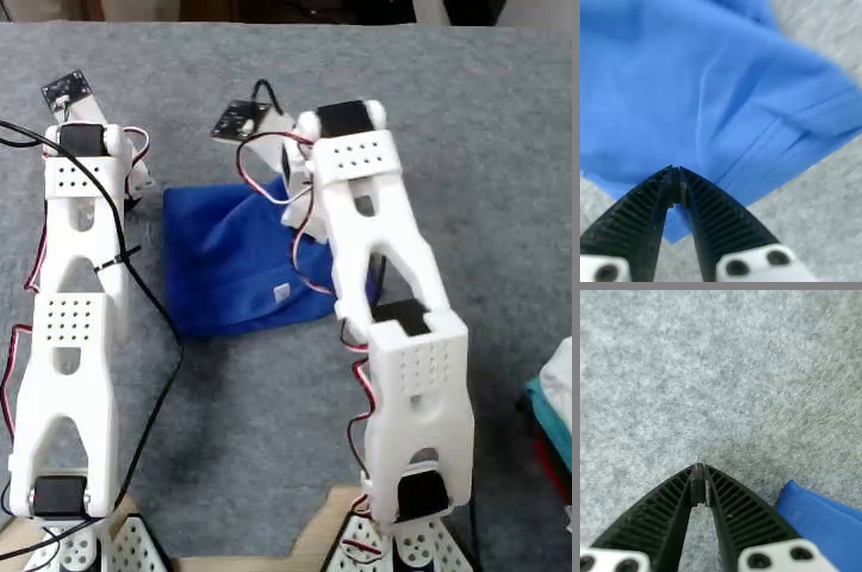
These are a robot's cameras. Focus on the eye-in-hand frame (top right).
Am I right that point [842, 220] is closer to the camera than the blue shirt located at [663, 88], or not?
no
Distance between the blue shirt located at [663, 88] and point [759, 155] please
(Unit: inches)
3
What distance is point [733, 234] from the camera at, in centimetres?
9
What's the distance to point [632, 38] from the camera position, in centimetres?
14
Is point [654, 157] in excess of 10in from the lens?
no
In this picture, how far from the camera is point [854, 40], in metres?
0.16
